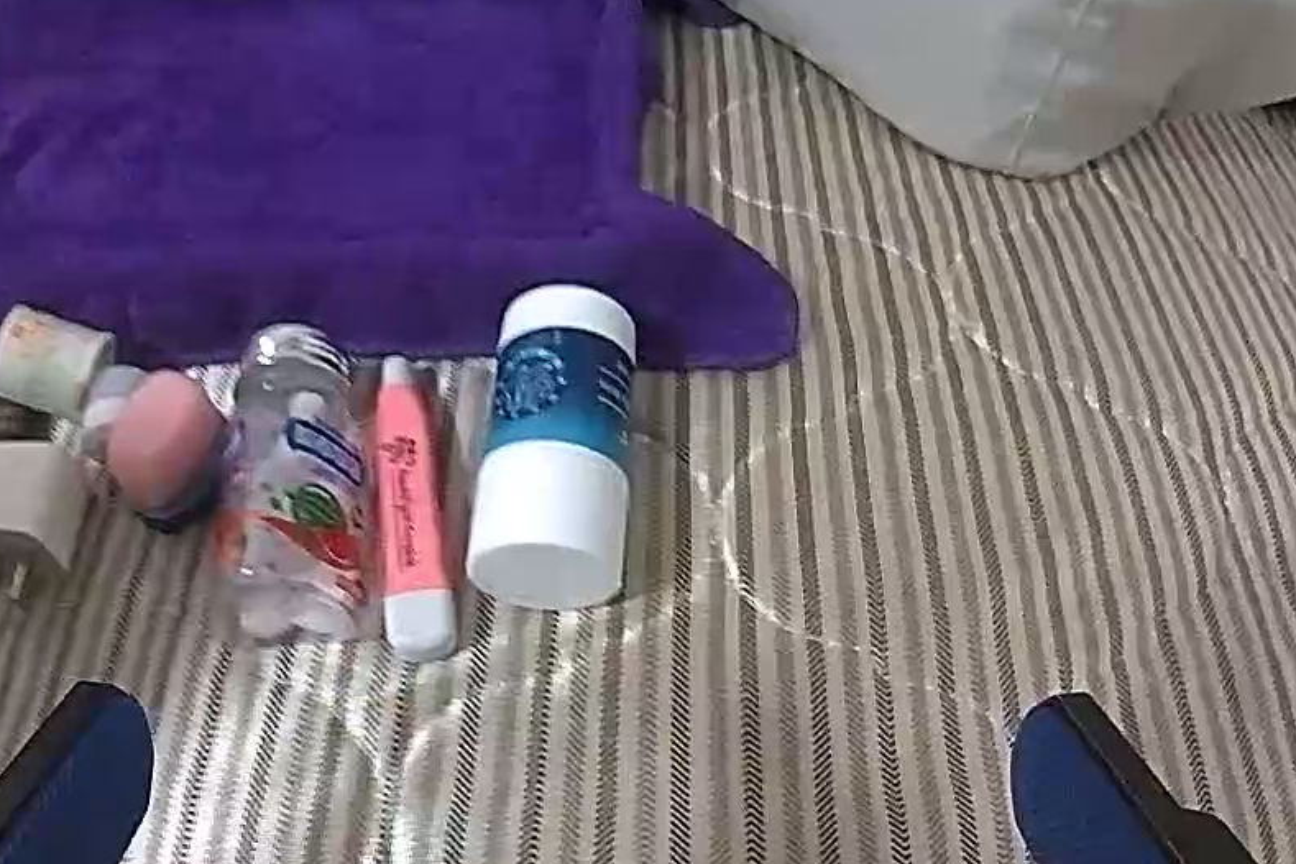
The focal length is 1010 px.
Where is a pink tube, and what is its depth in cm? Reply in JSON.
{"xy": [409, 513], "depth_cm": 24.6}
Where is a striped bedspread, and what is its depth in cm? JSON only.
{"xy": [894, 603], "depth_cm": 23.7}
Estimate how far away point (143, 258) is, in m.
0.269
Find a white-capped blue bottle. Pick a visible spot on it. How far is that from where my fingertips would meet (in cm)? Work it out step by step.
Where the fingertips would meet: at (592, 682), depth ≈ 12.9 cm
White-capped blue bottle: at (552, 447), depth ≈ 23.0 cm
Forward = object depth - fingertip depth = 23.0 - 12.9 = 10.1 cm
Right of the fingertips ≈ -0.8 cm
Down from the fingertips ≈ -2.7 cm
Total distance = √(forward² + right² + down²) = √(10.1² + (-0.8)² + (-2.7)²) = 10.5 cm
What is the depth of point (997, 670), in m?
0.224
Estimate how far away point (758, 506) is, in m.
0.255
